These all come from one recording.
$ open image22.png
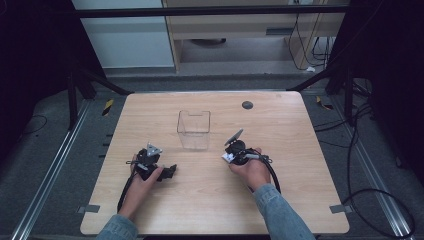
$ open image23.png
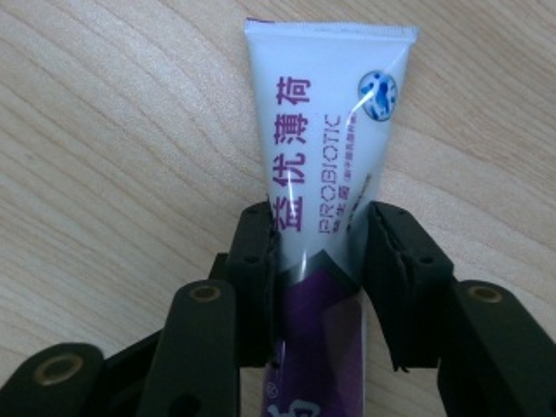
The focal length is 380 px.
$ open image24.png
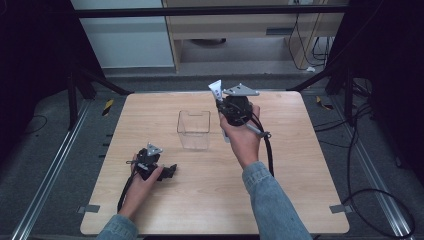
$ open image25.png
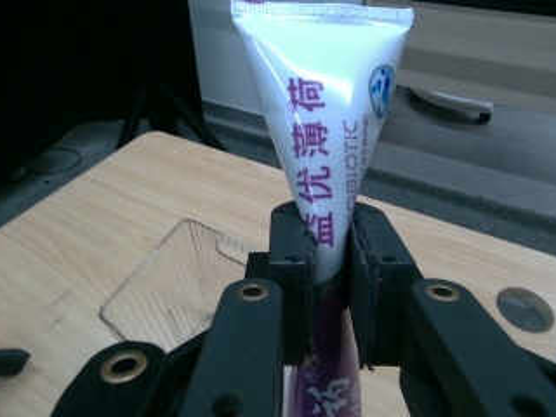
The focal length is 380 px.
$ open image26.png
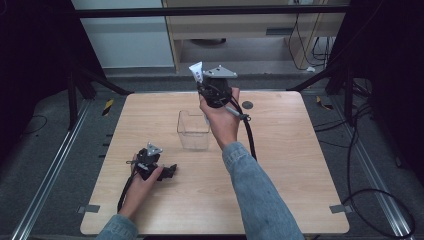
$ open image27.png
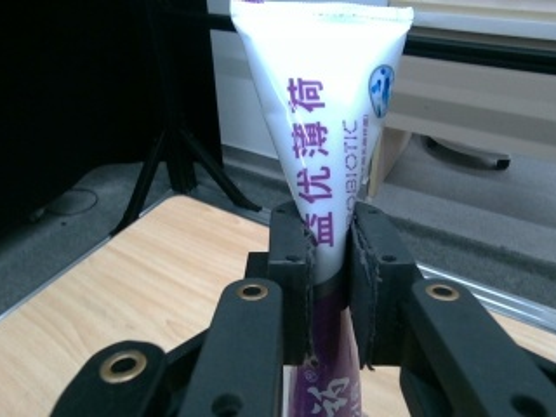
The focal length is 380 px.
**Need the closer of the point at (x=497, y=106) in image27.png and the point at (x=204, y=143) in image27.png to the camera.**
The point at (x=497, y=106) in image27.png

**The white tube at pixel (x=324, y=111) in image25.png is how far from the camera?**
Approximately 0.080 m

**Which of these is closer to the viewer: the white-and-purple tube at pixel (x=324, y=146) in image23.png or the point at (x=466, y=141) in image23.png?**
The white-and-purple tube at pixel (x=324, y=146) in image23.png

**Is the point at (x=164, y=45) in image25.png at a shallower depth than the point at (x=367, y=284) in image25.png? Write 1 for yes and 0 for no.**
0

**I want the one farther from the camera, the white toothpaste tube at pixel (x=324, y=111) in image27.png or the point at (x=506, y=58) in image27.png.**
The point at (x=506, y=58) in image27.png

